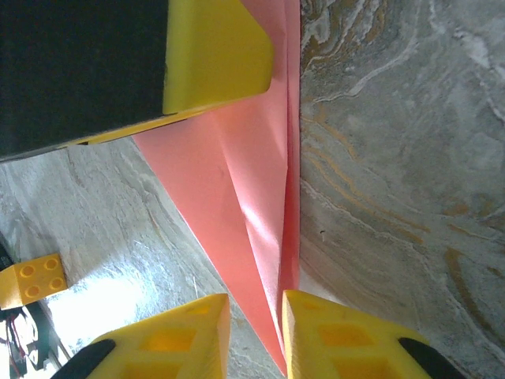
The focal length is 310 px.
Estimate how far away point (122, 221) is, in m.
0.18
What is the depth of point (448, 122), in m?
0.07
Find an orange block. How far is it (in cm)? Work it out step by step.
Location: (31, 279)
Endpoints: (25, 261), (35, 301)
Span in pixels = sqrt((35 - 25)**2 + (301 - 261)**2) = 41 px
Actual span ~ 3.1 cm
Depth = focal length * actual span / span in pixels = 310 * 3.1 / 41 = 23.4 cm
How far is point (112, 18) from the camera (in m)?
0.06
